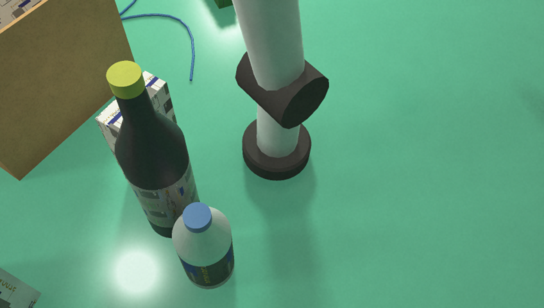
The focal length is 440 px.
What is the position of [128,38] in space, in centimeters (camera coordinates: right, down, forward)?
(-26.7, -21.6, 82.1)

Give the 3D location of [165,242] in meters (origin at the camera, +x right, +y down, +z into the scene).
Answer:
(-0.149, 0.125, 0.618)

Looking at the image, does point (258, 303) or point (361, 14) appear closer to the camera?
point (258, 303)

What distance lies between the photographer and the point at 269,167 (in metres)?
0.65

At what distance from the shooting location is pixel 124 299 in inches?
22.66

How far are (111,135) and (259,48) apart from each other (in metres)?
0.22

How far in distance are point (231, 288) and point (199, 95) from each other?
33.3 centimetres

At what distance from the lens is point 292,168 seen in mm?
652

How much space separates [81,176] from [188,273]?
24.7 cm

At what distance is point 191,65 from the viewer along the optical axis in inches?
30.94

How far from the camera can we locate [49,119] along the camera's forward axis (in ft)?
2.13

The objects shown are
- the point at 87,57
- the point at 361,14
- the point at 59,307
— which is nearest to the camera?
the point at 59,307

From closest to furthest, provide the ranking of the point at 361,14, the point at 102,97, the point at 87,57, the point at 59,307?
the point at 59,307, the point at 87,57, the point at 102,97, the point at 361,14

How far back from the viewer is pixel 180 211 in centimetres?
55.9

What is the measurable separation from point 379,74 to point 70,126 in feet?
1.75

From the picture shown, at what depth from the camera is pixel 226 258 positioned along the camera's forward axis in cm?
52.0

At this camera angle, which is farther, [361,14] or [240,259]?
[361,14]

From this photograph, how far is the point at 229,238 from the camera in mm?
501

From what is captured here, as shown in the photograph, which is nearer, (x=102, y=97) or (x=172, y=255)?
(x=172, y=255)

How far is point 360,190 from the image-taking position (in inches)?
26.46

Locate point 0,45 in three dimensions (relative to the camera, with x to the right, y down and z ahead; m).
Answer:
(-0.322, -0.128, 0.522)

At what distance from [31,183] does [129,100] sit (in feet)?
1.19

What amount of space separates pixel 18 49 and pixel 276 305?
0.46 m
